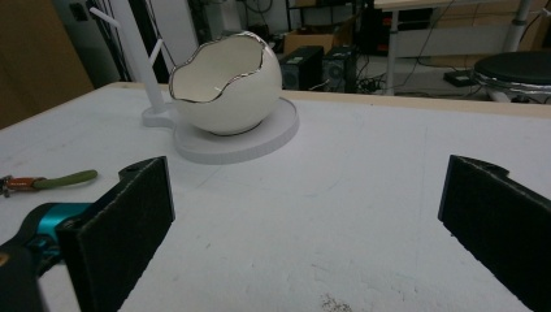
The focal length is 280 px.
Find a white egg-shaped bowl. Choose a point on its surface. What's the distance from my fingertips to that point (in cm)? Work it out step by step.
Where the fingertips would meet: at (297, 172), depth ≈ 11.2 cm
White egg-shaped bowl: at (217, 77), depth ≈ 38.3 cm
Forward = object depth - fingertip depth = 38.3 - 11.2 = 27.1 cm
Right of the fingertips ≈ -8.7 cm
Down from the fingertips ≈ -11.2 cm
Total distance = sqrt(forward^2 + right^2 + down^2) = sqrt(27.1^2 + (-8.7)^2 + (-11.2)^2) = 30.6 cm
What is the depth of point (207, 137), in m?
0.348
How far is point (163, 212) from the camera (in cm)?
8.2
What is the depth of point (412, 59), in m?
2.219
